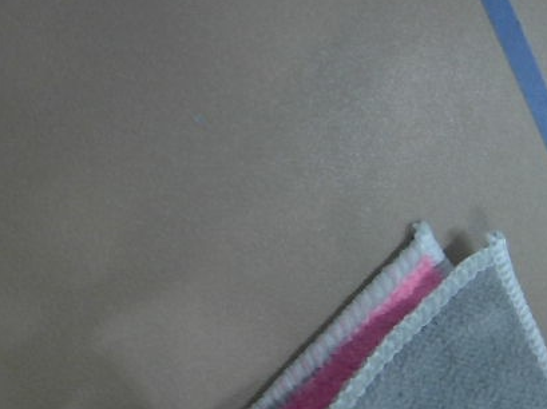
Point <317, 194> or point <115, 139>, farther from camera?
point <317, 194>
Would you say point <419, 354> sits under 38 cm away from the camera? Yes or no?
yes
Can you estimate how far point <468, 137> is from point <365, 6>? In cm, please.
about 5.4 cm
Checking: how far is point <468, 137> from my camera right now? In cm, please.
about 19.6 cm
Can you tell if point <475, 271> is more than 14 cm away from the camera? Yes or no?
yes
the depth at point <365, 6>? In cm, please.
about 17.3 cm
